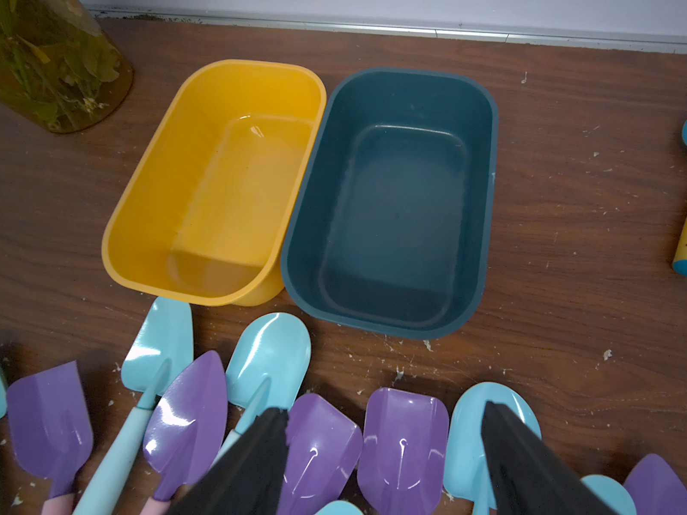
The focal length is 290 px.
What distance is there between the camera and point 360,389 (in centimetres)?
26.8

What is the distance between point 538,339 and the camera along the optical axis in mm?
254

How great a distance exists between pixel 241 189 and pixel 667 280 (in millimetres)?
462

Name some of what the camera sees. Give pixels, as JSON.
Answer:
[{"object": "yellow-tinted transparent vase", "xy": [38, 68]}]

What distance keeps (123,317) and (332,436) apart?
0.839 feet

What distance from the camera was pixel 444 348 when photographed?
0.266m

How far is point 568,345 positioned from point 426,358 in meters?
0.132

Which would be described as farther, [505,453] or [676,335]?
[676,335]

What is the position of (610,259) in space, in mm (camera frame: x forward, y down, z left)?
(266, 2, -271)

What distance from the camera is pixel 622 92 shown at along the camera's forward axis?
328 mm

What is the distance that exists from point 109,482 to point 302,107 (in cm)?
38.5

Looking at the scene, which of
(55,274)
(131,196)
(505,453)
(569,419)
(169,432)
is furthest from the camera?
(55,274)

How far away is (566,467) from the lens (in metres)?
0.057

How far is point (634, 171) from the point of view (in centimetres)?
29.1

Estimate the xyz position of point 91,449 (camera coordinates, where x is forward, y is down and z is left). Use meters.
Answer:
(0.281, 0.159, 0.221)

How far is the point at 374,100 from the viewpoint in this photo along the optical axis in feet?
1.062

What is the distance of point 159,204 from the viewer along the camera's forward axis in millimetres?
334

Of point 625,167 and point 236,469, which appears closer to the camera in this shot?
point 236,469
